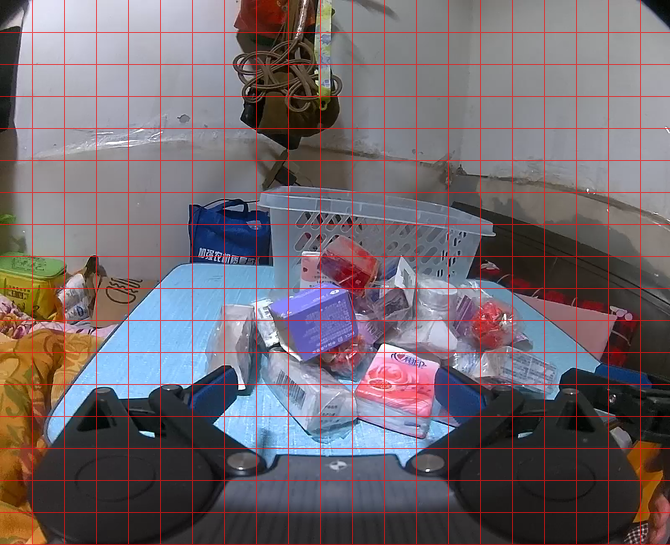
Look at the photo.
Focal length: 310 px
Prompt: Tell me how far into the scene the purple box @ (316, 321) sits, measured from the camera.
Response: Approx. 0.229 m.

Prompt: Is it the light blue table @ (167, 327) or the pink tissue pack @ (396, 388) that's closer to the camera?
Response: The pink tissue pack.

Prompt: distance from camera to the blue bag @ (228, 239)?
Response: Approx. 0.874 m.

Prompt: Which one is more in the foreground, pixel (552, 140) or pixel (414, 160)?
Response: Pixel (552, 140).

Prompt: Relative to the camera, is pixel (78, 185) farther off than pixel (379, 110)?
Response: No.

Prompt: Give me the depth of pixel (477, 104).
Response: Approx. 1.140 m.

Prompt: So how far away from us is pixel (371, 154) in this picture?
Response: Approx. 1.113 m.

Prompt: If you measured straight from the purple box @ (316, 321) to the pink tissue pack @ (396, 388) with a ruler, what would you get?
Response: Approx. 0.075 m.

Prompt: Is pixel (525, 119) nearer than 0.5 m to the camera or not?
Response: No.

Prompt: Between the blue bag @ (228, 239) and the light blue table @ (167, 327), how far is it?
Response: Approx. 0.624 m.

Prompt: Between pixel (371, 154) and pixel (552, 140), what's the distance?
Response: Approx. 0.735 m.

